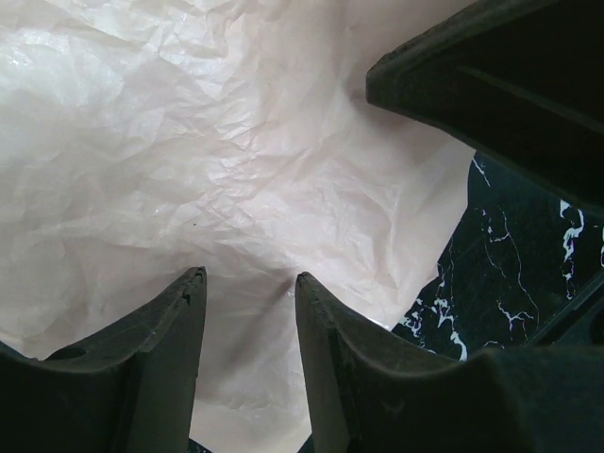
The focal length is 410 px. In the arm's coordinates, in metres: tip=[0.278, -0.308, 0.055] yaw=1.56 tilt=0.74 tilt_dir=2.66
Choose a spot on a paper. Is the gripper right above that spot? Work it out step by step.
Paper: at (113, 143)
Going straight down, the gripper lands at: (243, 274)
Offset right in the picture ≈ -0.044 m
Offset up in the picture ≈ 0.048 m
Picture right, in the arm's axes = (cos(yaw), sin(yaw)) = (cos(1.56), sin(1.56)) = (0.011, 1.000)
Picture up, in the arm's axes = (-sin(yaw), cos(yaw)) = (-1.000, 0.011)
Move = offset right × picture right + offset up × picture up = -0.044 × (0.011, 1.000) + 0.048 × (-1.000, 0.011) = (-0.048, -0.043) m
New position = tip + move = (0.278, -0.308) + (-0.048, -0.043) = (0.230, -0.351) m
Distance to move = √((-0.048)² + (-0.043)²) = 0.064 m
Lined up (within 0.02 m)? 0.064 ≥ 0.02, so no
